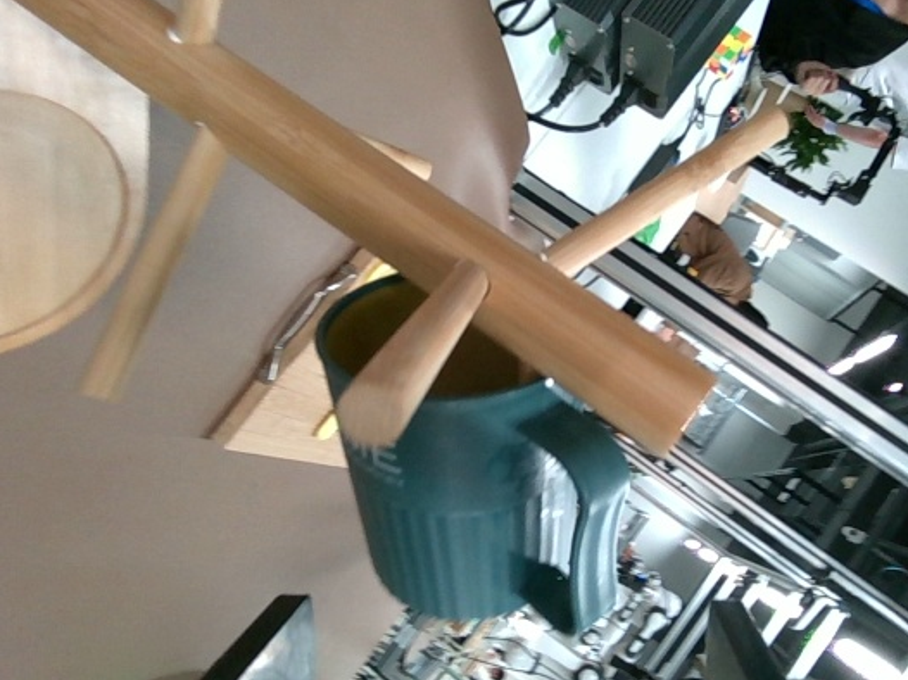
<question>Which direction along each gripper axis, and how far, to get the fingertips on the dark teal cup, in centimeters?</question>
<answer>1.6 centimeters to the left; 3.0 centimeters up; 1.9 centimeters forward</answer>
